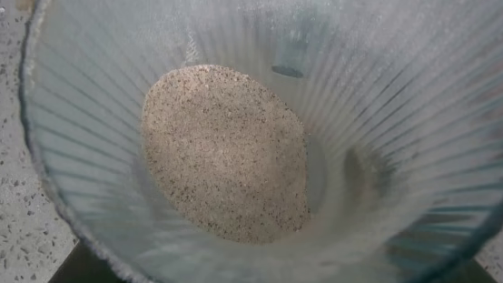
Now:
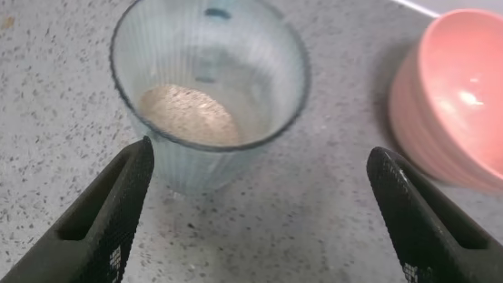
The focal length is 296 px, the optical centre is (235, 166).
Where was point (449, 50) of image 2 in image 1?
out of view
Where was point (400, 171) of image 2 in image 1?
on the gripper
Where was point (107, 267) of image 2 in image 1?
on the gripper
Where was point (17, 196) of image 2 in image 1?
[20, 234]
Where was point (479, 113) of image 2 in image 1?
out of view
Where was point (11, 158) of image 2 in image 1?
[16, 183]
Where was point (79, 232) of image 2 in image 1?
on the gripper
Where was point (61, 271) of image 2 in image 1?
on the gripper
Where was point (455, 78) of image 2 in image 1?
out of view
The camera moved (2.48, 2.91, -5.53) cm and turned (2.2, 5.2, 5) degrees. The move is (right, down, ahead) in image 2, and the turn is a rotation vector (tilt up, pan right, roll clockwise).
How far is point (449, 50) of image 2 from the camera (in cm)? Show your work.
Match in image 1: out of view, so can't triangulate
Depth: about 25.1 cm
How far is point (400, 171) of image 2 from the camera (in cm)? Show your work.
Match in image 1: it moves with the camera, so can't triangulate
Depth: about 10.1 cm
